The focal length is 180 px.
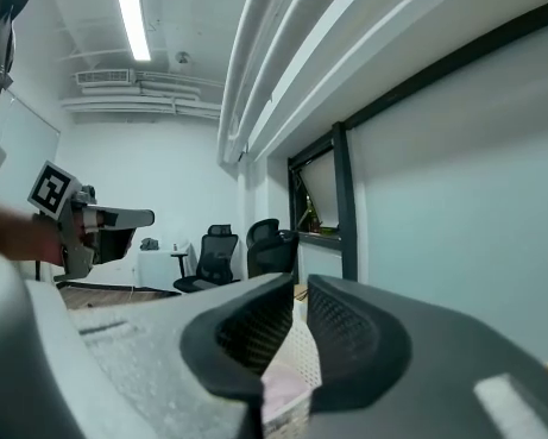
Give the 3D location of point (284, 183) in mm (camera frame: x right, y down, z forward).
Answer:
(123, -420, 2098)

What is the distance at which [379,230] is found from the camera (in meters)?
1.035

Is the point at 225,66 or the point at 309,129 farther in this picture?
the point at 225,66

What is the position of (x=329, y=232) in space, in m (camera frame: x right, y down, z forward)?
(0.618, 0.158, 1.958)

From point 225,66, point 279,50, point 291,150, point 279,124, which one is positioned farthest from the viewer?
point 225,66

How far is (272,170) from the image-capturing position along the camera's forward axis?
2.054 m

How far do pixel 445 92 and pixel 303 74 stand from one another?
0.851 m

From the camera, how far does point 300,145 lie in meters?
1.677

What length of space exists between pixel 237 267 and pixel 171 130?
2.536 m

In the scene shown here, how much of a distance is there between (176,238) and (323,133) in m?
2.624

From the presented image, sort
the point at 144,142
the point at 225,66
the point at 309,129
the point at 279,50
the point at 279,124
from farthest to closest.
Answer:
the point at 144,142 > the point at 225,66 > the point at 279,124 > the point at 309,129 > the point at 279,50

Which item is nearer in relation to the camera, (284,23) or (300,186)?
(284,23)

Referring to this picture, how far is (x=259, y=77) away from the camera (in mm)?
966

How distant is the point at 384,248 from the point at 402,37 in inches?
43.99

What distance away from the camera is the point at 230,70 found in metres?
0.889

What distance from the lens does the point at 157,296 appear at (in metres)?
2.506

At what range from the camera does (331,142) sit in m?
1.296

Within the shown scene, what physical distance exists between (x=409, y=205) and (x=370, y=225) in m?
0.331

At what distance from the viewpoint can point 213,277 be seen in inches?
92.50

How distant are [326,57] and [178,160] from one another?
2739mm

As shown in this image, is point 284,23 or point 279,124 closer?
point 284,23

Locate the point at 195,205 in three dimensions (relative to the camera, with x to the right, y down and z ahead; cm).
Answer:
(-127.4, -20.3, 285.1)

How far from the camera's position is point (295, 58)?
31.81 inches
